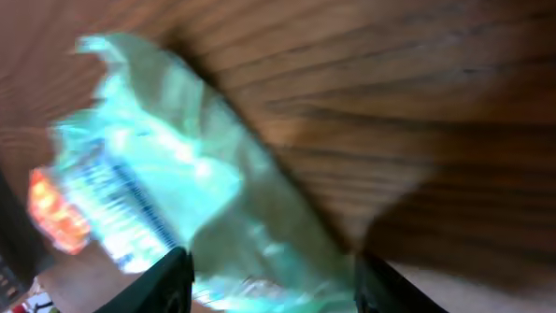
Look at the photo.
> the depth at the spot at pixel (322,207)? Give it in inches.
4.3in.
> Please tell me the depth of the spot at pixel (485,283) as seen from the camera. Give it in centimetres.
8.6cm.
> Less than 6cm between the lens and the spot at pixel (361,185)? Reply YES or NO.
NO.
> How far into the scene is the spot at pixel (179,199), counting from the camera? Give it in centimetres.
11.3cm.
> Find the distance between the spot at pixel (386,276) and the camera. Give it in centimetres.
7.3cm.
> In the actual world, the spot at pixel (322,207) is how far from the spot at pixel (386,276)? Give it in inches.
1.5in.
